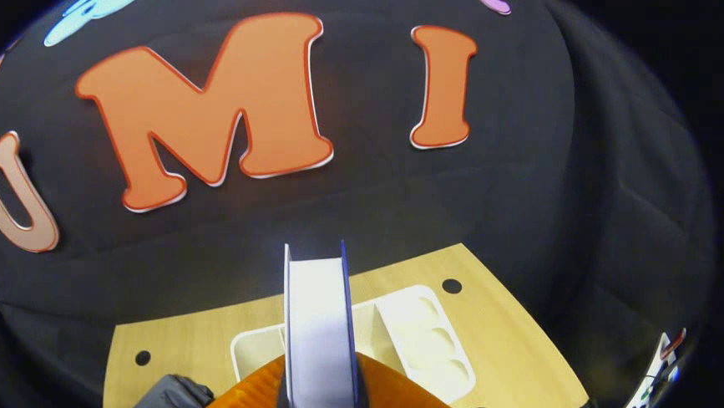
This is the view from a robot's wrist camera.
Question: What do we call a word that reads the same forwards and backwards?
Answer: It is called a palindrome.

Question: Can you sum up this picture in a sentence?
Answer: A gripper is over a wooden table with a white compartment tray on it, in front of a dark cloth decorated with large orange letters.

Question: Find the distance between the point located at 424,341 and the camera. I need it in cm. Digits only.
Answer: 31.7

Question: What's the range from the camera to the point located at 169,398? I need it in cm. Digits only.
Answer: 28.0

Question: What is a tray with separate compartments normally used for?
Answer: It is normally used to hold food or small items while keeping them apart.

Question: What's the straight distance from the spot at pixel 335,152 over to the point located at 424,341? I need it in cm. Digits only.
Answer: 34.3

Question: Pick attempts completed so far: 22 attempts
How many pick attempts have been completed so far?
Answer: 22 attempts

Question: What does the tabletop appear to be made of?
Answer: It appears to be made of light-coloured wood or a wood-look laminate.

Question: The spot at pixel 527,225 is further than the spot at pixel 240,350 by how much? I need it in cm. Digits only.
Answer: 46.9

